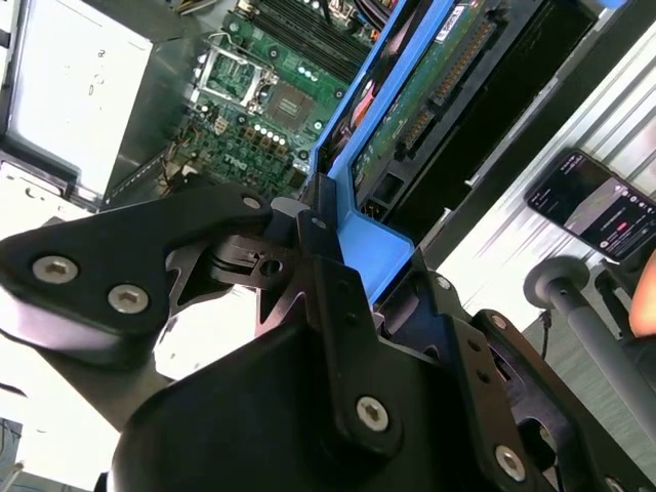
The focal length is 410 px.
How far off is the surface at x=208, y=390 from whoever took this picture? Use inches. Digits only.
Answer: 2.4
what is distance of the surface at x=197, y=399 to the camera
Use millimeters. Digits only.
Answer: 60
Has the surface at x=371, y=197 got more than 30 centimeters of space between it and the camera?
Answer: no
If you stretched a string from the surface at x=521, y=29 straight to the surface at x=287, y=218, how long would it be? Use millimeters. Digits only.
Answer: 80
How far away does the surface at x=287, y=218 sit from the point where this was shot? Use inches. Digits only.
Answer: 4.6
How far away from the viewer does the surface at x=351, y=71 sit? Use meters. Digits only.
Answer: 0.395
